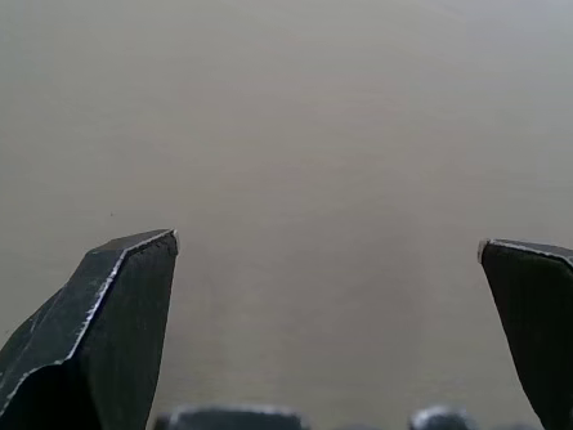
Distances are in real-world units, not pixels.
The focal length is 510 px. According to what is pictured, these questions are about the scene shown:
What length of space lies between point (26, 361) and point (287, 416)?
31 mm

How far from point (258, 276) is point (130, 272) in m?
0.053

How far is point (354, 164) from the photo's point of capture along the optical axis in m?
0.150

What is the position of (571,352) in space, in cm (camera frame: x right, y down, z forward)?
(4.1, 2.0, 7.2)

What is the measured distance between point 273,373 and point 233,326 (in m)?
0.014

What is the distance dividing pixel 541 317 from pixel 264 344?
60 millimetres

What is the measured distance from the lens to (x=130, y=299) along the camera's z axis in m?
0.075

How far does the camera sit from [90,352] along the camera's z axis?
0.201 feet

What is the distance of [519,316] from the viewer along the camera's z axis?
8.6 cm

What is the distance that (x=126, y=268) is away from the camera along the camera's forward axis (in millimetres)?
74

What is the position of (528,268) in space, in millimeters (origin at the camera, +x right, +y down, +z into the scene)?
(40, 9, 82)

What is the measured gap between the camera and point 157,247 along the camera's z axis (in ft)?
0.292

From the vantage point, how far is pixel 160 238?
92mm

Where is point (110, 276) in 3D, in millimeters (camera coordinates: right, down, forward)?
(-24, 8, 70)

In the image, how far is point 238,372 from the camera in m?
0.113

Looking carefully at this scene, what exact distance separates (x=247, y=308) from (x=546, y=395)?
6.6 centimetres

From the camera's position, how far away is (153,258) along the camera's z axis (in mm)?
86
